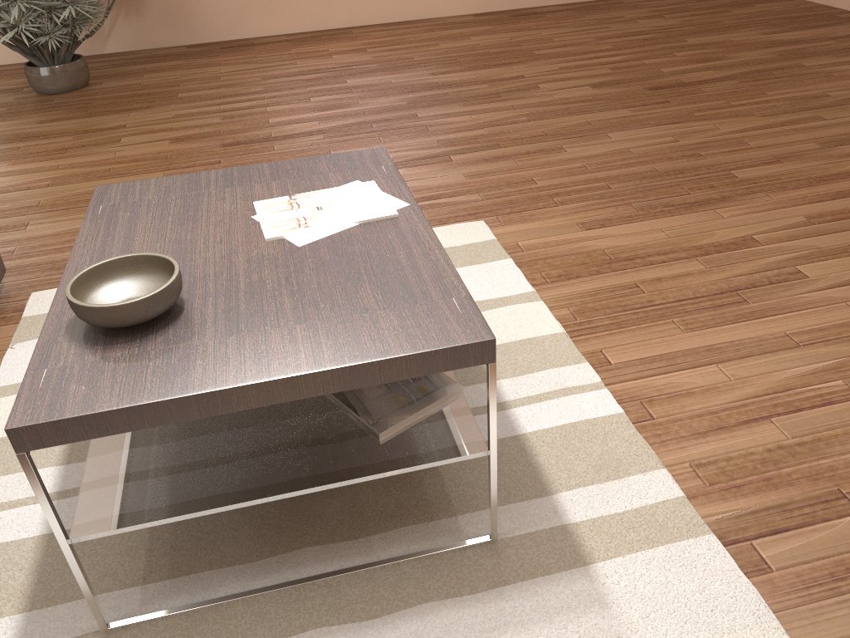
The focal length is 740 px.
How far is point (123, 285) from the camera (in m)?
1.456
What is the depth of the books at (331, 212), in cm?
189.5
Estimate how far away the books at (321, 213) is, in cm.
189.6
